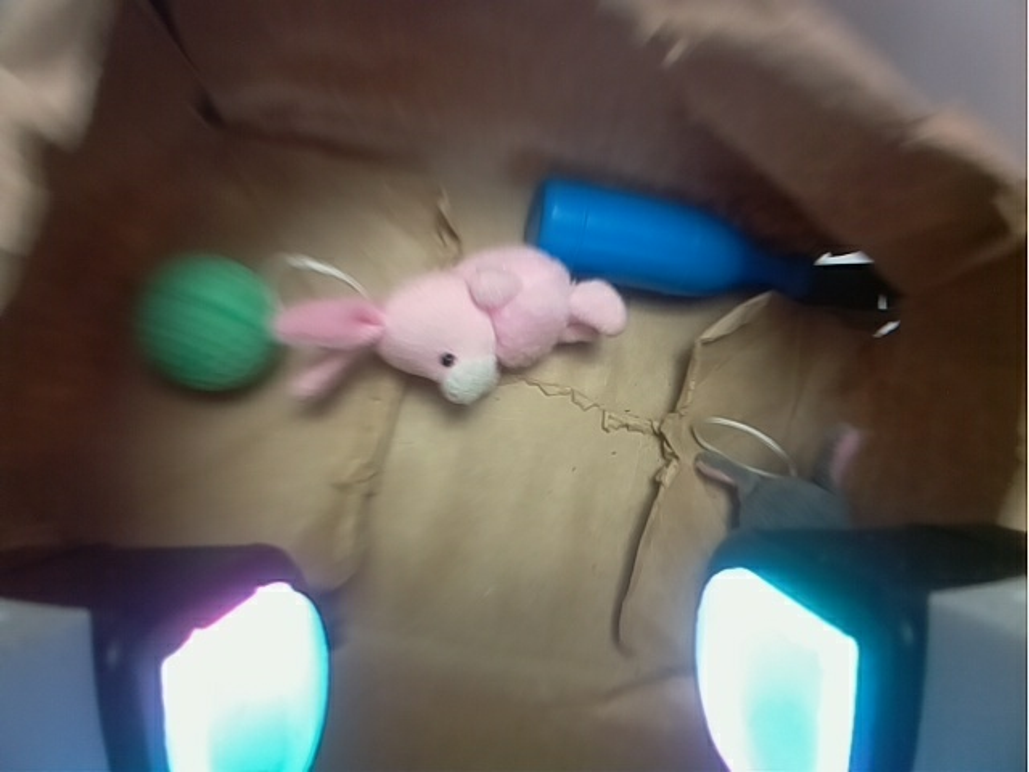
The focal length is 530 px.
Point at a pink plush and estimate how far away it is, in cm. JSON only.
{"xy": [462, 333], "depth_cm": 18.5}
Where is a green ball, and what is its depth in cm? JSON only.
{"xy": [204, 306], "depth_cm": 18.2}
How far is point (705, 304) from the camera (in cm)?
23.9
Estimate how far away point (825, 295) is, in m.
0.229
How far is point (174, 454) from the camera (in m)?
0.204
